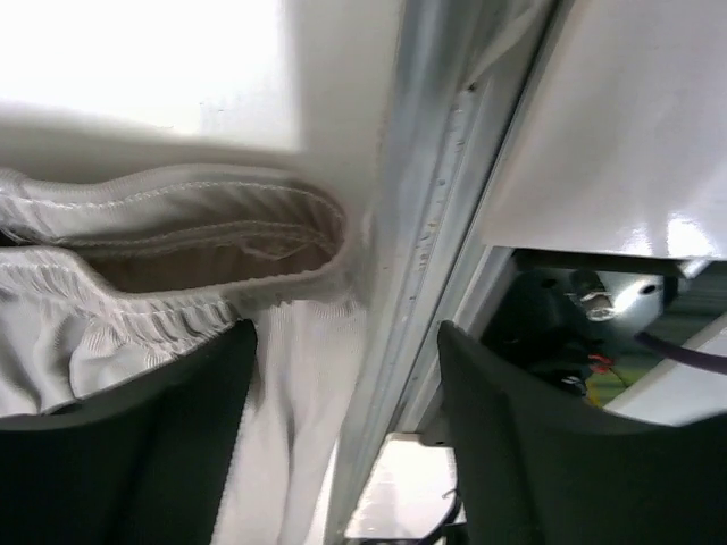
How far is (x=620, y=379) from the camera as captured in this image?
24.3 centimetres

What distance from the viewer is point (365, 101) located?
0.121 m

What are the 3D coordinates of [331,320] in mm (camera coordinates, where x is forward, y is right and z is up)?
(201, -15, -19)

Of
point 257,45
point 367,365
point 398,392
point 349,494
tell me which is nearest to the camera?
point 257,45

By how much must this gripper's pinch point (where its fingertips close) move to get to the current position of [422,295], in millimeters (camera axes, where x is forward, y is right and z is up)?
(47, 32, 9)

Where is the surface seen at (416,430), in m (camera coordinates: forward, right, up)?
(0.311, 0.037, -0.106)

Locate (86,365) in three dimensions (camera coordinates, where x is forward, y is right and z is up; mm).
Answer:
(195, -123, -38)

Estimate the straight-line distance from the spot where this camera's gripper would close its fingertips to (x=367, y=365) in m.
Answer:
0.097

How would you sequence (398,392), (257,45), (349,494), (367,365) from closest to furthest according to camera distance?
(257,45) → (367,365) → (398,392) → (349,494)

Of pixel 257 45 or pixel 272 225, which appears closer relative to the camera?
pixel 257 45

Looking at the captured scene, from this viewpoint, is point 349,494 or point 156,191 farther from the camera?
point 349,494

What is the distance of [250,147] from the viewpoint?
13.2 cm

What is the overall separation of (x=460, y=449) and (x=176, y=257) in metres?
0.111

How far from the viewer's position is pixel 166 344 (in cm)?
15.1

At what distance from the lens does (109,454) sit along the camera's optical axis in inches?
2.54

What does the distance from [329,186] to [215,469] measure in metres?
0.088

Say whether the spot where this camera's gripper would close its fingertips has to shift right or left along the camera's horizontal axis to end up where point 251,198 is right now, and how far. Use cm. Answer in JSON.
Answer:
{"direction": "left", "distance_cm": 2.9}

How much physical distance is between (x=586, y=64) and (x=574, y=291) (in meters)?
0.097

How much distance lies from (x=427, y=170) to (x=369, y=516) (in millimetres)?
470

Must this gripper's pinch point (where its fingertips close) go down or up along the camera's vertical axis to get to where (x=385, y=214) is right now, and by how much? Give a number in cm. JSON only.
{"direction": "up", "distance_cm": 3.9}

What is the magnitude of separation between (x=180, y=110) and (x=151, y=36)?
0.064ft

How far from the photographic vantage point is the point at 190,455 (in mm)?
94

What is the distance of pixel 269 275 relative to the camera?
6.37 inches

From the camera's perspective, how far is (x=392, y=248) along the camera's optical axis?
0.554 ft

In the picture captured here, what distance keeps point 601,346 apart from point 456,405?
129mm

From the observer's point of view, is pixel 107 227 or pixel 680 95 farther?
pixel 107 227

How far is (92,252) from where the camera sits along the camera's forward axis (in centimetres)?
14.7
